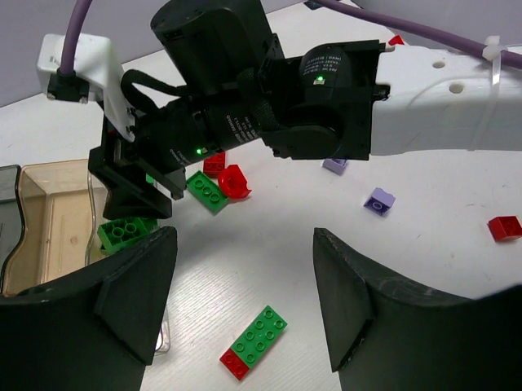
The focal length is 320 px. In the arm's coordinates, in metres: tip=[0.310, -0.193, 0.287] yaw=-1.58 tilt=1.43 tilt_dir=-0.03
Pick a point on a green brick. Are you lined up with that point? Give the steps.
Green brick: at (259, 336)
Going straight down, the gripper lands at: (226, 331)
Offset right in the picture ~ 0.037 m
Offset up in the picture ~ -0.009 m
Picture right, in the arm's axes = (cos(yaw), sin(yaw)) = (cos(-1.58), sin(-1.58)) = (-0.009, -1.000)
Picture up, in the arm's axes = (-sin(yaw), cos(yaw)) = (1.000, -0.009)
Move = offset right * picture right + offset up * picture up = 0.037 * (-0.009, -1.000) + (-0.009) * (1.000, -0.009) = (-0.009, -0.037) m
Goal = tip + move = (0.310, -0.193) + (-0.009, -0.037) = (0.301, -0.230) m
Length of the move = sqrt((-0.009)**2 + (-0.037)**2) = 0.038 m
Lined up (within 0.02 m)? 0.038 >= 0.02, so no
